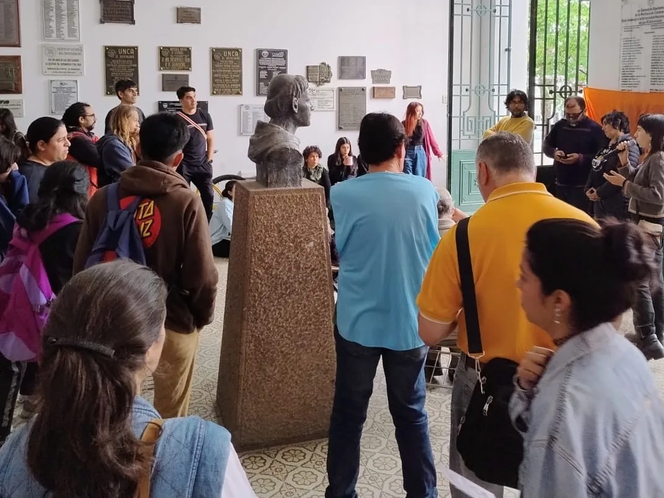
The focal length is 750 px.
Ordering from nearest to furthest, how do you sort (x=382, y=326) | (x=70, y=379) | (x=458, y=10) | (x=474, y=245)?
1. (x=70, y=379)
2. (x=474, y=245)
3. (x=382, y=326)
4. (x=458, y=10)

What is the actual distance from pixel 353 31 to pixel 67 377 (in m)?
7.68

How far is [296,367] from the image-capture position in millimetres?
3059

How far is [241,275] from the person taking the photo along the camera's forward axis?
2.94m

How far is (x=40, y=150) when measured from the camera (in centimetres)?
352

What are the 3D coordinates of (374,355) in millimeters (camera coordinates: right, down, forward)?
(134, 332, 2345)

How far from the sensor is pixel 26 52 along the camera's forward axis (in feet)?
23.3

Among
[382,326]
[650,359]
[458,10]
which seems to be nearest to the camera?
[382,326]

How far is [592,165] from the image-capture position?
5.09m

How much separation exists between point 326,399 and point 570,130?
3.55 m

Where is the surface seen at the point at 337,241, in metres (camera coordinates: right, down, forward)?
(0.02, -0.02, 2.37)

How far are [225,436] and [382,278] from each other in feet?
4.14

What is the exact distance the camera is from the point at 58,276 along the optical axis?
2858mm

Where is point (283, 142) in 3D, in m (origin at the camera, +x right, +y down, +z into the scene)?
(-0.19, -0.42, 2.96)

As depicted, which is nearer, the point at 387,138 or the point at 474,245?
the point at 474,245

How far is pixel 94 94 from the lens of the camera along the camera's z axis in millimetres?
7353

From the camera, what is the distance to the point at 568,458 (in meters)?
1.16

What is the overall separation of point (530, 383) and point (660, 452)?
245 millimetres

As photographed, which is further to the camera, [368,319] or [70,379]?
[368,319]

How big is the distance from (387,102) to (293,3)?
1.52 m

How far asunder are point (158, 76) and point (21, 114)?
4.45 feet

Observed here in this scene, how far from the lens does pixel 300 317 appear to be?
301 centimetres

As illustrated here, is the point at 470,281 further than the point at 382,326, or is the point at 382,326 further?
the point at 382,326
